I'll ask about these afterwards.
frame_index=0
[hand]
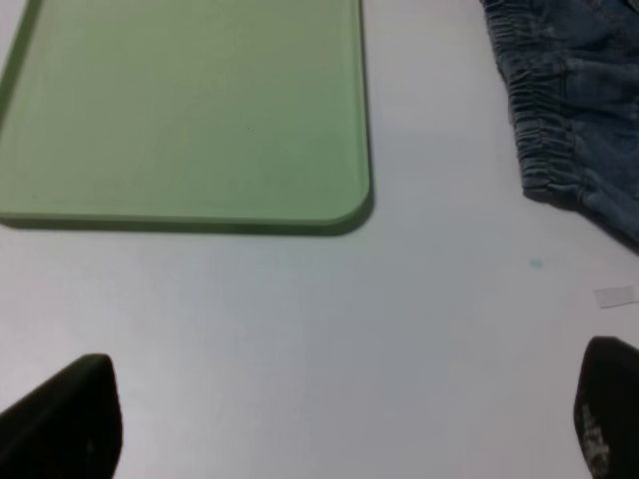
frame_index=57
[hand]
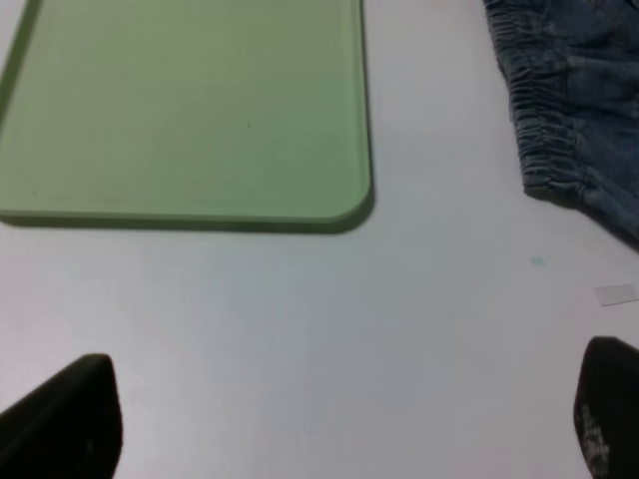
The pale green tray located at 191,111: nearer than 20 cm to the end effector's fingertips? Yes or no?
No
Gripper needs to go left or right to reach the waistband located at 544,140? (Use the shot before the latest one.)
Right, I think.
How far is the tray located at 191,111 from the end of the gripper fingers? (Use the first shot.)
Close to 29.4 cm.
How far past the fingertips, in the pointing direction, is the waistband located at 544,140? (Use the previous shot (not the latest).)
26.9 cm.
